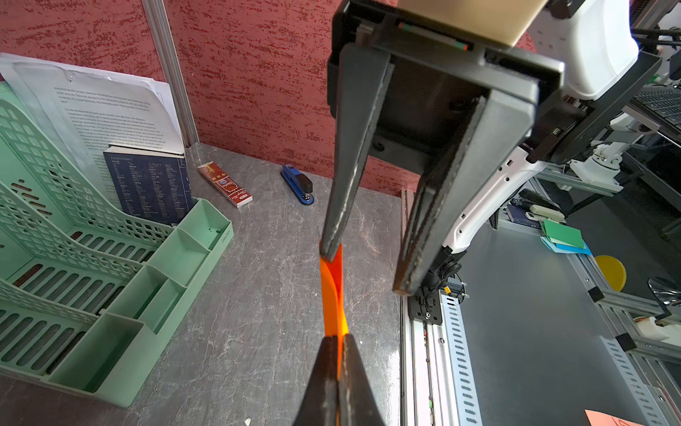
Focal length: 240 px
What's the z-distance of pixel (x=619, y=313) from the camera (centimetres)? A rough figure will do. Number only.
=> 61
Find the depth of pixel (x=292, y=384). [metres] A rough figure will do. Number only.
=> 0.40
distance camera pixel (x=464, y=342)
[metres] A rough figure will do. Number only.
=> 0.49
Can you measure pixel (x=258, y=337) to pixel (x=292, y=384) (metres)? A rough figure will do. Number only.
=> 0.10
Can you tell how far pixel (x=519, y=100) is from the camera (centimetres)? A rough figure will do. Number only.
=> 9
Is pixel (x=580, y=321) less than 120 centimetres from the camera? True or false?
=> true
